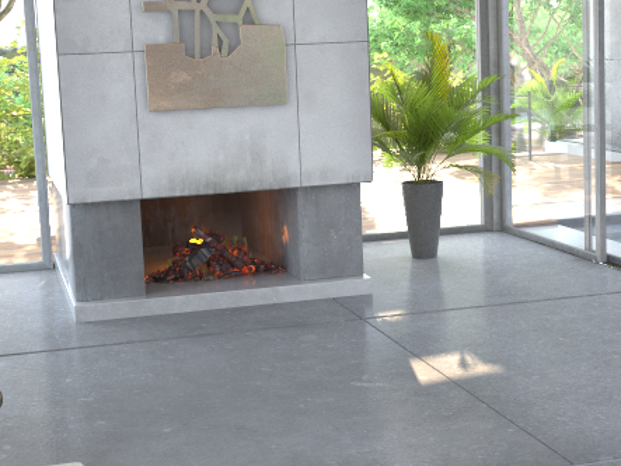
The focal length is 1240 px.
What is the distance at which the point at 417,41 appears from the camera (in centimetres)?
1061

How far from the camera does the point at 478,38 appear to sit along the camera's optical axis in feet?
35.2

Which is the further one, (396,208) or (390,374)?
(396,208)

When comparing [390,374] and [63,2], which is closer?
[390,374]

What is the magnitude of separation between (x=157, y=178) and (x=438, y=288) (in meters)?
2.09

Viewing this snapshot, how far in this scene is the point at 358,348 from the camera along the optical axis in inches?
277

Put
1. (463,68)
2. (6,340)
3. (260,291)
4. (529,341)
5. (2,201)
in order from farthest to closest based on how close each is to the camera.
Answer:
(463,68), (2,201), (260,291), (6,340), (529,341)

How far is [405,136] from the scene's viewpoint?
9.58 m

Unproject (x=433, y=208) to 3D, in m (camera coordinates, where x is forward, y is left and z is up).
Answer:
(9.66, -0.96, 0.19)

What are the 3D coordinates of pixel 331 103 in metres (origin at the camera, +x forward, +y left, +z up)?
(8.26, -0.14, 0.86)

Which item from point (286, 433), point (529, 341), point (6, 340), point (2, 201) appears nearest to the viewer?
point (286, 433)

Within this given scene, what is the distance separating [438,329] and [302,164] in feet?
5.11

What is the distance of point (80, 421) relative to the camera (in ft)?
19.3

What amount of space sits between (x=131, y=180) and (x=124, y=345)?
1.19 m

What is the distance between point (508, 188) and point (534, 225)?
587mm

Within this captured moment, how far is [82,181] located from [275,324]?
154cm

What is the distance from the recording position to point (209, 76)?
798 centimetres

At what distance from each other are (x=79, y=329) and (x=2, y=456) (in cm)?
243

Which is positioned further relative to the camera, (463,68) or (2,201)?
(463,68)

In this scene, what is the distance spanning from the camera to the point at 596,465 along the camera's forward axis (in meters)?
5.02

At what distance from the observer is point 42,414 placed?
604cm

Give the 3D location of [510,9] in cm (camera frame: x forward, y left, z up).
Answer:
(1043, -169, 188)

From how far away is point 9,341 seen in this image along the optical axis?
7577 millimetres
